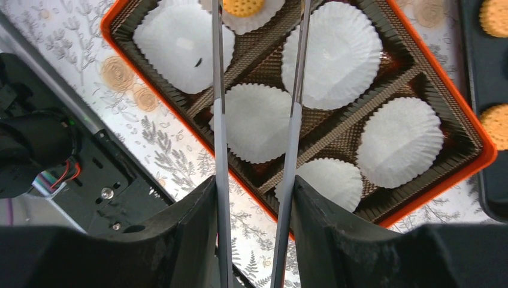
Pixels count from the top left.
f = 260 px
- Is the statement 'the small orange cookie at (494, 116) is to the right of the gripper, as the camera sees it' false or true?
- True
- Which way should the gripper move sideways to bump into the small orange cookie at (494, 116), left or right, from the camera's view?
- Right
